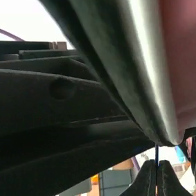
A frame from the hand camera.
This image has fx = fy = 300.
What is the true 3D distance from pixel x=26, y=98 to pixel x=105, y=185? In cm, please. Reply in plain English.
The straight-line distance between pixel x=26, y=98 and pixel x=105, y=185 is 253 cm.
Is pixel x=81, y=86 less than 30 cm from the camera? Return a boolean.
true
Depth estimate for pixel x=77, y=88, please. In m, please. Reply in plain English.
The distance between the lens and pixel x=77, y=88 is 0.12 m.
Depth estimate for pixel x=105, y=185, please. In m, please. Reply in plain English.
The camera is separated from pixel x=105, y=185 by 2.53 m.
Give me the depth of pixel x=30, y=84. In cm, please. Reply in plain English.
Looking through the camera, pixel x=30, y=84 is about 11 cm away.
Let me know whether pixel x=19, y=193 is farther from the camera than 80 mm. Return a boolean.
true
